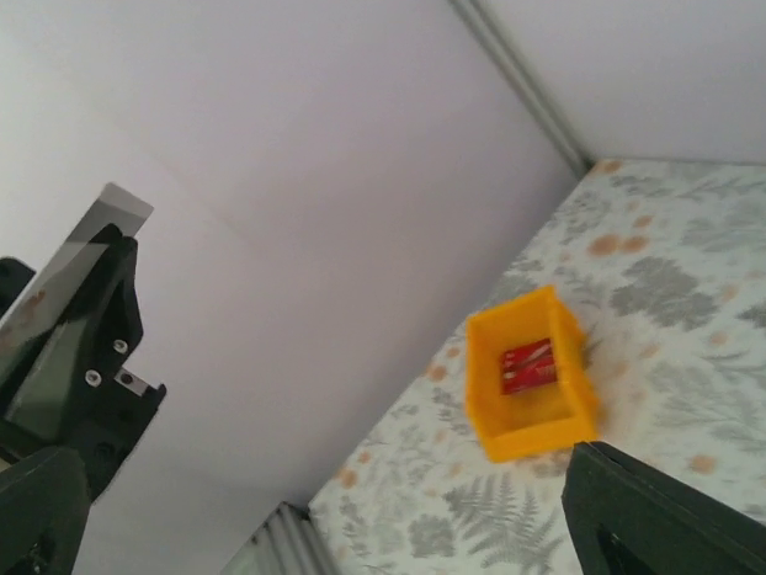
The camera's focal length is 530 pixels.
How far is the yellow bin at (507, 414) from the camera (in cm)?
62.0
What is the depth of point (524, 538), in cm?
54.0
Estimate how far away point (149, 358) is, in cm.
70.8
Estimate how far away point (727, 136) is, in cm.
61.4
